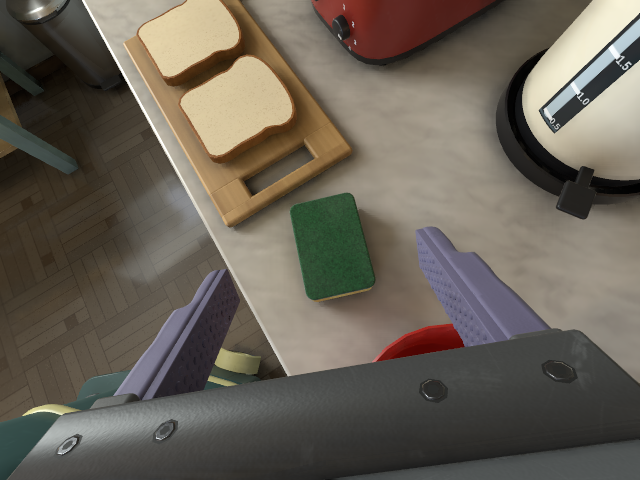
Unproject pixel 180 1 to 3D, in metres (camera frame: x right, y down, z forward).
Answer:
(-0.192, -0.328, 0.429)

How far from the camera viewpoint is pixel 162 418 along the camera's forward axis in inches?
2.45

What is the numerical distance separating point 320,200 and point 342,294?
3.64 inches

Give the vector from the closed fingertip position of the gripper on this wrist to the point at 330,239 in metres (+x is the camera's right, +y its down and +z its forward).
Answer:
(0.008, -0.014, 0.140)

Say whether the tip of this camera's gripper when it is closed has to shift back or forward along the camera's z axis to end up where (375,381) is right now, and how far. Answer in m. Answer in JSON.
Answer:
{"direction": "back", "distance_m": 0.094}

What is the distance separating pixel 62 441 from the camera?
6.3 centimetres

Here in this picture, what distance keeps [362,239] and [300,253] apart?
0.059 metres

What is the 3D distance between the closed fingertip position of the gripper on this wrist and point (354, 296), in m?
0.166

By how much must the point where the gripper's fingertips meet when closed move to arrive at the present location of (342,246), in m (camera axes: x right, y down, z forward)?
(0.020, -0.007, 0.138)

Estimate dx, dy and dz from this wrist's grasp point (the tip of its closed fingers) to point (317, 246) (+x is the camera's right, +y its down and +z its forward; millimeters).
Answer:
(-4, -7, 140)

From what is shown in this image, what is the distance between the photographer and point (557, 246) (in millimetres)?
306

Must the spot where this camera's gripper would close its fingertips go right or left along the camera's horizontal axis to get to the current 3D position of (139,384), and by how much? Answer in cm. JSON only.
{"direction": "left", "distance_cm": 5.4}

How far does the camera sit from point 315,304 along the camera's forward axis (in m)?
0.310

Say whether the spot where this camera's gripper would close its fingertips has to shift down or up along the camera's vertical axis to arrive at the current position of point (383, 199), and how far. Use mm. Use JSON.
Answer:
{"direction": "up", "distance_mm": 56}

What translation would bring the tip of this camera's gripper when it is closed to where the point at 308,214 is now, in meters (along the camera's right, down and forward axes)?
(-0.012, -0.038, 0.149)

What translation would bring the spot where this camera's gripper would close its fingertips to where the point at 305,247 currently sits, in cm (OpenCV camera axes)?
(-1.5, -0.6, 14.0)

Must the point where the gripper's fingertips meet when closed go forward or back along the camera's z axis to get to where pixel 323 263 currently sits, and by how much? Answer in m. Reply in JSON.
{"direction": "forward", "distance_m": 0.135}

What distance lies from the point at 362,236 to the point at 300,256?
6.1cm

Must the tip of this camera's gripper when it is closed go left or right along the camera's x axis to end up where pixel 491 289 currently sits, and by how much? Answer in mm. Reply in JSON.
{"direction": "right", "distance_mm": 50}

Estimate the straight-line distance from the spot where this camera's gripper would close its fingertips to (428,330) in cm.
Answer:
9.6
